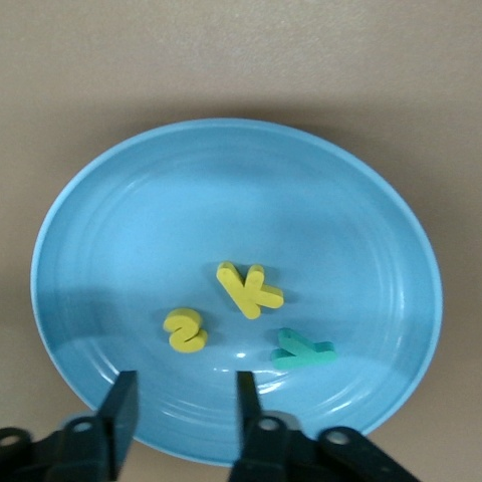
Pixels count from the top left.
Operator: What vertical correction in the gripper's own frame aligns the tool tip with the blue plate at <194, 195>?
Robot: 8.4 centimeters up.
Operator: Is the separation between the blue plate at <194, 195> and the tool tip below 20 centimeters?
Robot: Yep.
